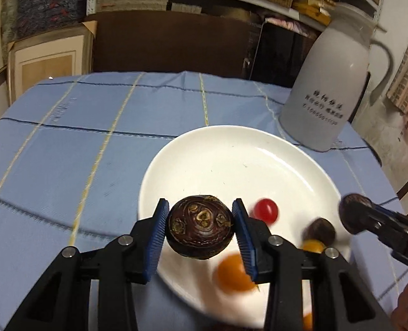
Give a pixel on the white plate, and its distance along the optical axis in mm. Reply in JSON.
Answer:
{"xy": [234, 151], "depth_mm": 278}

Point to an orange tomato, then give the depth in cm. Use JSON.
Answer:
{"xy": [234, 273], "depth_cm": 13.9}

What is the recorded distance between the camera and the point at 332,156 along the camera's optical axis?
355 mm

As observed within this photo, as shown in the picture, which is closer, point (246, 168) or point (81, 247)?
point (81, 247)

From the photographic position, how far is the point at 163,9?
750 mm

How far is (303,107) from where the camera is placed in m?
0.322

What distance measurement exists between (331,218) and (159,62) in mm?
1005

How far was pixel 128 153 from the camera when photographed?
0.839 ft

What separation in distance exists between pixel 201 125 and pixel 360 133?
1.573 m

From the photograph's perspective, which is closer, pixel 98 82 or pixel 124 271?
pixel 124 271

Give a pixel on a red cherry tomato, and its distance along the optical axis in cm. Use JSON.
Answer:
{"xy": [266, 209], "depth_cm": 19.6}

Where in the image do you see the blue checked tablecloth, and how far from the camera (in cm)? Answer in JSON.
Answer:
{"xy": [76, 154], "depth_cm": 23.5}

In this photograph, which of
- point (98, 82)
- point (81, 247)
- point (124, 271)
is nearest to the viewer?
point (124, 271)

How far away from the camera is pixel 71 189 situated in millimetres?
198

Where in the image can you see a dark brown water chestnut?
(200, 226)

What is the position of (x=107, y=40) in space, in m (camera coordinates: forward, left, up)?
(0.752, 0.496, 0.641)

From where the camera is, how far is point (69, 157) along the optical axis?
0.228 meters

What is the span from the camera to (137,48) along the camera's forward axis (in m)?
0.822

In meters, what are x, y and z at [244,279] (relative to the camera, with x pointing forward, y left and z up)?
(0.136, -0.034, -0.093)

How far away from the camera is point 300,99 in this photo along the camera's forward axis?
0.322 meters

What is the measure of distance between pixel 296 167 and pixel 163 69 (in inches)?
35.61

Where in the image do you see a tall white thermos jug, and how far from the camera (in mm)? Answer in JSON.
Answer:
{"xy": [328, 85], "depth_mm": 265}

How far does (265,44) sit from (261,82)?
0.236 m
